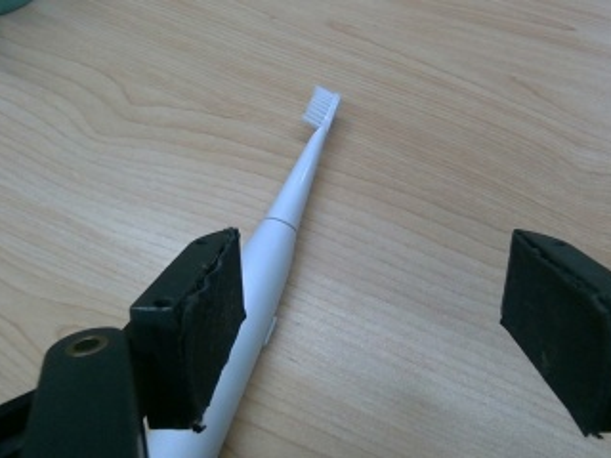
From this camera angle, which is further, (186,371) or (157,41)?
(157,41)

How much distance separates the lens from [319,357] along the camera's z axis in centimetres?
17.1

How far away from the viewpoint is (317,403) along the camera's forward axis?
0.536 ft

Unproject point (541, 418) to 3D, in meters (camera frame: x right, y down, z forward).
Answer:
(0.091, 0.074, 0.153)

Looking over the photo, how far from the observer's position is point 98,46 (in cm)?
27.0

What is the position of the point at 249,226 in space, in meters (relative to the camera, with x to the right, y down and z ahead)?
(-0.027, -0.001, 0.202)

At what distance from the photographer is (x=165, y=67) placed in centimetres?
25.7

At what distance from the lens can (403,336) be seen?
17.2cm

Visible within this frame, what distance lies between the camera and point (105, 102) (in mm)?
247

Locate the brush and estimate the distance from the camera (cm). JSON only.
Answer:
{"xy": [281, 239], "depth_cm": 17.7}

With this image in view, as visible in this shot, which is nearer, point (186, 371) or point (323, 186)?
point (186, 371)

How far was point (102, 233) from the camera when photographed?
0.21 metres

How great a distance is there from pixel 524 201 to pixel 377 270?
0.270 feet

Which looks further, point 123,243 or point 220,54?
point 220,54

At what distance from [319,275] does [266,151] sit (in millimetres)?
76

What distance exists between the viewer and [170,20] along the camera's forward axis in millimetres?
277

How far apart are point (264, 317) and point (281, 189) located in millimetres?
62

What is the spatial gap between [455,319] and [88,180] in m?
0.19
